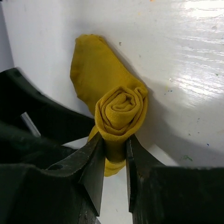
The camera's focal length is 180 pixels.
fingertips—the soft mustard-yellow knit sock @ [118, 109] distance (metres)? 0.03 metres
